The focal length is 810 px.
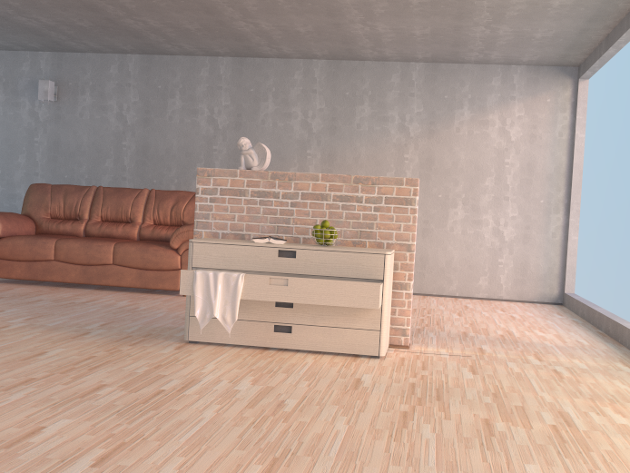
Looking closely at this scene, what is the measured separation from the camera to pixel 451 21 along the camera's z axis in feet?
22.1

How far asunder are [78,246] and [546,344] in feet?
13.7

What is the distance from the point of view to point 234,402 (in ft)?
11.0

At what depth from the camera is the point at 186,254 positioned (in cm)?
716

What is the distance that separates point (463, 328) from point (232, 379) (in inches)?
109

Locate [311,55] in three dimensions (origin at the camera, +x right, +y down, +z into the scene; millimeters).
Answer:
(-33, -1909, 8523)

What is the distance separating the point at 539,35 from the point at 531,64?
126 cm

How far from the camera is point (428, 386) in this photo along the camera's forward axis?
3885 millimetres

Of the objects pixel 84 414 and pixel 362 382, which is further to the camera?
pixel 362 382

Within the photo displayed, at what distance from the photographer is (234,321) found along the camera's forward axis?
4449 mm

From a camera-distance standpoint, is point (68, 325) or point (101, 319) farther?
point (101, 319)

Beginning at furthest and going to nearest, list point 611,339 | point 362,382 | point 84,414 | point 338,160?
point 338,160
point 611,339
point 362,382
point 84,414

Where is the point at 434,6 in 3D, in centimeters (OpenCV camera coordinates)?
(93, -179, 630)

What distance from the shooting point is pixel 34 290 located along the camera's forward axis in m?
6.99

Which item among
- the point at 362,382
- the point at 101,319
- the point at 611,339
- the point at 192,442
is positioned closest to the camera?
the point at 192,442

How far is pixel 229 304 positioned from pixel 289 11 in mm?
3188

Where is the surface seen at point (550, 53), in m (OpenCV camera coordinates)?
(2.26, -1.76, 7.72)

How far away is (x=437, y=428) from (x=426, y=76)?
600 cm

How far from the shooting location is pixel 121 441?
8.86 feet

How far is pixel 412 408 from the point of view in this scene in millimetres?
3400

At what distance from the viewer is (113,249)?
286 inches

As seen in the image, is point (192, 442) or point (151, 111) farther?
point (151, 111)

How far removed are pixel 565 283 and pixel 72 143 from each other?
18.4 ft
